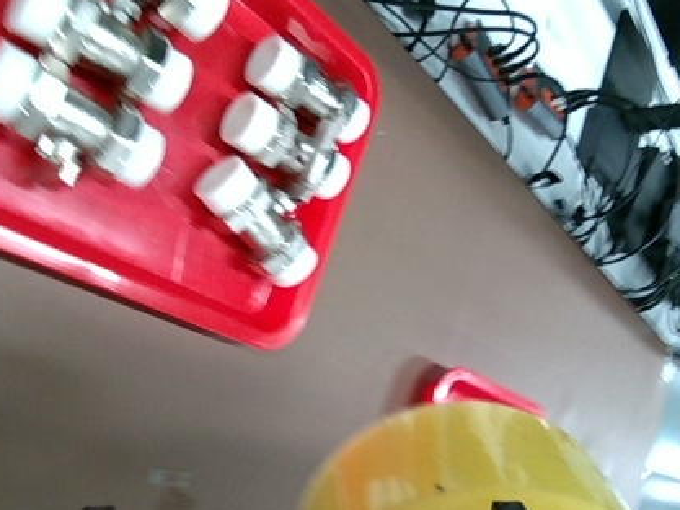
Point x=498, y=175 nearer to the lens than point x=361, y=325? No.
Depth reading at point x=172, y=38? 440 mm from the camera.
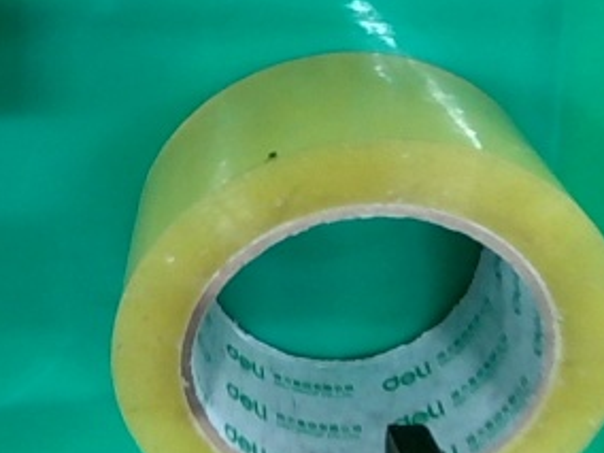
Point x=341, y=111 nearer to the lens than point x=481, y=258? Yes.
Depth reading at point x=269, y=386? 225 mm from the camera.
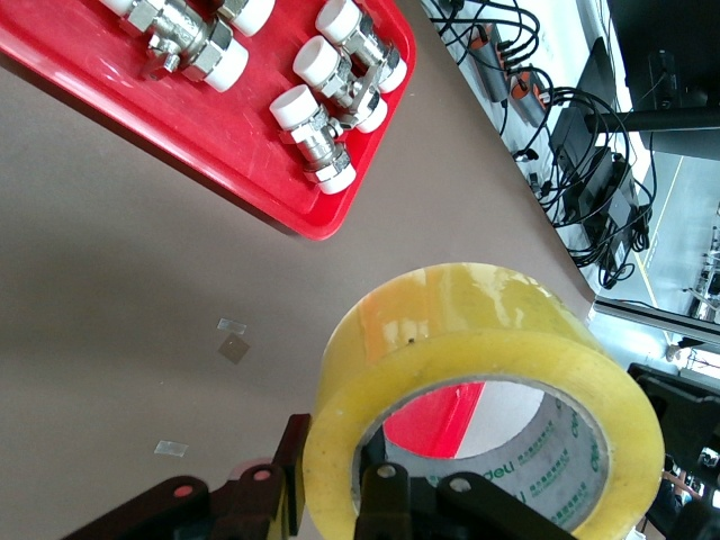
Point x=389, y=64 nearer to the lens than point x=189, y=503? No.
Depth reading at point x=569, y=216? 939 mm from the camera.
